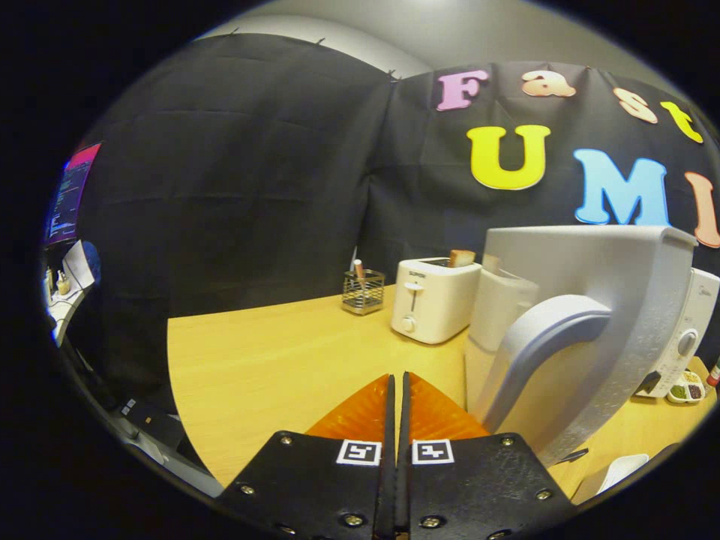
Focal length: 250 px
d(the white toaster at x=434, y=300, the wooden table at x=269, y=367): 11.7in.
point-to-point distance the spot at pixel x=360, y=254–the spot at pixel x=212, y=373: 34.8in.
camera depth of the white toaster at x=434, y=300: 15.0in.
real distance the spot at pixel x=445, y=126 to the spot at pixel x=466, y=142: 6.0in.
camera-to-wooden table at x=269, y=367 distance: 13.6in.
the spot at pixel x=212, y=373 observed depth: 12.1in.
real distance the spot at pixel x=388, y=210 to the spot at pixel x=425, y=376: 32.6in.
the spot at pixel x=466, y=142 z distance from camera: 29.7in.
